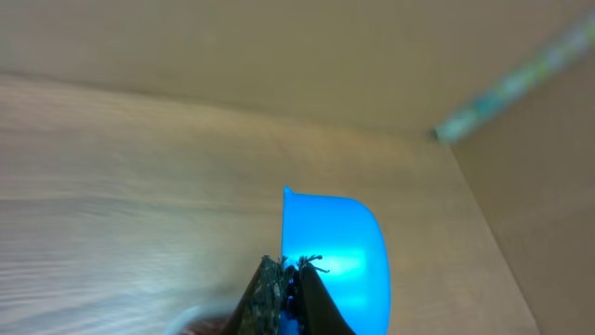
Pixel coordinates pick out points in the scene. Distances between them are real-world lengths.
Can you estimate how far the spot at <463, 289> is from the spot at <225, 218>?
381 millimeters

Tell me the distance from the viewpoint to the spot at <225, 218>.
369 millimeters

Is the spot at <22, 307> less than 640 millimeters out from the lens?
yes

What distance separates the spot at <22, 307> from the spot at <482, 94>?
693 millimeters

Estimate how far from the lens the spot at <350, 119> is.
546 millimeters

